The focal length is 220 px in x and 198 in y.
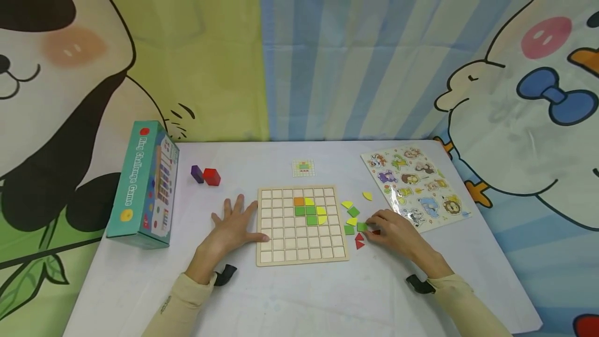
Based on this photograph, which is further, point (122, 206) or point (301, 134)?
point (301, 134)

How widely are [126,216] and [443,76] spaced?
808mm

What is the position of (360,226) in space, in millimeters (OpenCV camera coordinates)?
(155, 168, 577)

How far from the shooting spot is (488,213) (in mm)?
637

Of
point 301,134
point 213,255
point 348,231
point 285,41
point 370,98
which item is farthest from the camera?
point 301,134

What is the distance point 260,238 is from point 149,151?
0.33 m

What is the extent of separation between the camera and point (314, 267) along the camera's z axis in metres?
0.52

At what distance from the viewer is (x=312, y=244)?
0.54 meters

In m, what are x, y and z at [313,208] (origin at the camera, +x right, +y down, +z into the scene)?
(0.030, 0.119, 0.592)

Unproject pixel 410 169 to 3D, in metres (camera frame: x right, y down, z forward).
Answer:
(0.347, 0.003, 0.702)

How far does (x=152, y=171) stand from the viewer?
47.7 centimetres

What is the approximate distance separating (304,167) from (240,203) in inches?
8.82

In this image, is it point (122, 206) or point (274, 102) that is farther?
point (274, 102)

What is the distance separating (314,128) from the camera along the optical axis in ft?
2.27

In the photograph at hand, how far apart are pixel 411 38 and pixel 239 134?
1.734 feet

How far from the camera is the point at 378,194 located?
25.04 inches

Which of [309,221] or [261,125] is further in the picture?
[261,125]

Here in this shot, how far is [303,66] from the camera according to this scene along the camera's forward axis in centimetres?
50.4

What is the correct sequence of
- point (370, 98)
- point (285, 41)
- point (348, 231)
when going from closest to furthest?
point (285, 41) < point (348, 231) < point (370, 98)

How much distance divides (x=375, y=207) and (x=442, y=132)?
42.8cm

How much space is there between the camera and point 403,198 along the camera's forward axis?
634 mm

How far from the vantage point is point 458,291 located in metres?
0.41

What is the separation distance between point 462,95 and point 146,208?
0.89 m
